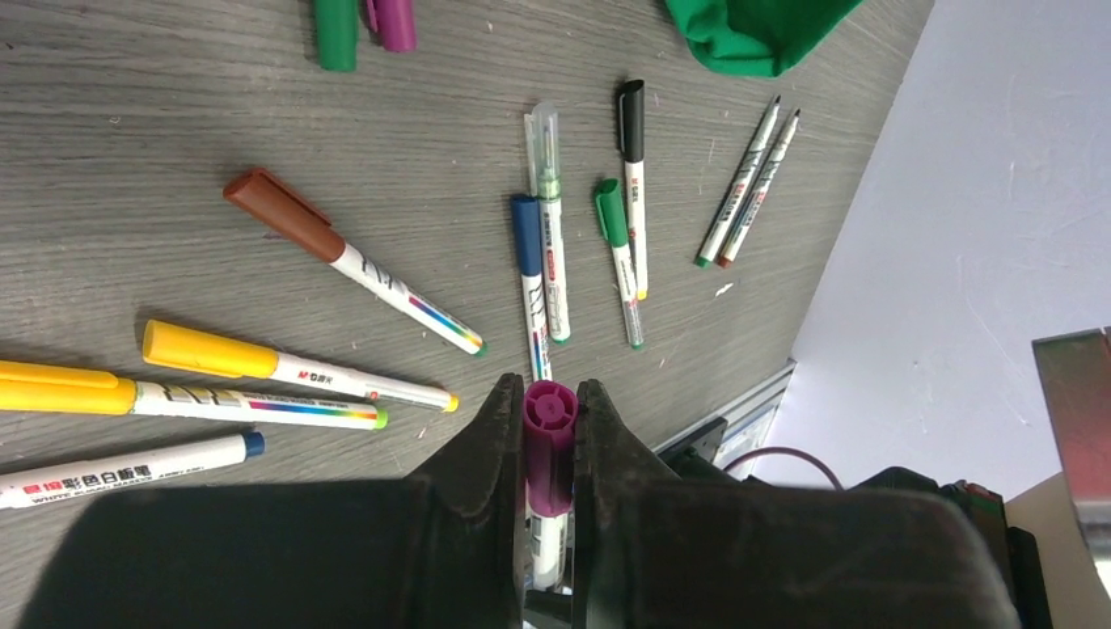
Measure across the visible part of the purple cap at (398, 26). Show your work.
Real size: about 1.4 cm
Endpoints: (371, 26), (414, 26)
Size in the image = 414 - 371 = 43 px
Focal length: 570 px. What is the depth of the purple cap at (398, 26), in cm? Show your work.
Depth = focal length * real size / size in the image = 570 * 1.4 / 43 = 18.6 cm
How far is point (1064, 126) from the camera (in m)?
0.55
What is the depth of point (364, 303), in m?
0.23
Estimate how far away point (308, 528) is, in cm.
3.3
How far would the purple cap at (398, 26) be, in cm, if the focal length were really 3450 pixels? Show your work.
Depth = focal length * real size / size in the image = 3450 * 1.4 / 43 = 112.3 cm
